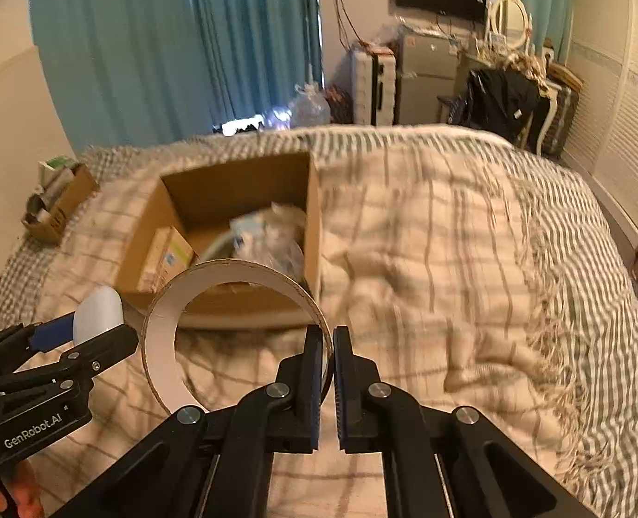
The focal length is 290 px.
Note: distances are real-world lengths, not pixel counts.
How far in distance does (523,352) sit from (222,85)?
99.60 inches

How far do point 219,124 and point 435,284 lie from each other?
96.43 inches

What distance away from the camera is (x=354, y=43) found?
1.720 m

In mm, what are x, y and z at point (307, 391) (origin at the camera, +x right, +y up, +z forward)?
(-4, -39, 78)

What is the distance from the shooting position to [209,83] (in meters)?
1.907

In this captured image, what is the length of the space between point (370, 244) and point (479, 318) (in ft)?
0.532

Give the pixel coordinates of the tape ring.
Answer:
(234,320)

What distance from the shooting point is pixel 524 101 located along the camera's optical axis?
943mm

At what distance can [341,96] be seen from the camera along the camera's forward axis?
74.36 inches

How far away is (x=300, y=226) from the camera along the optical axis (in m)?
0.354

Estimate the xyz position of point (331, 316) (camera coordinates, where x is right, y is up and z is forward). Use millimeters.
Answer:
(14, -66, 325)

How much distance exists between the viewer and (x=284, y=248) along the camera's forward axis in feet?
1.022

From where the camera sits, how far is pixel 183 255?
1.167ft

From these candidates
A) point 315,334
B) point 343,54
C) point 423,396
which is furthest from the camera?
point 343,54

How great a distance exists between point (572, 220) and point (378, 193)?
39.3 cm

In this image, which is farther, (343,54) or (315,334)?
(343,54)

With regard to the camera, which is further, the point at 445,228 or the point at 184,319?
the point at 445,228

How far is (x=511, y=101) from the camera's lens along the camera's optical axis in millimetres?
970
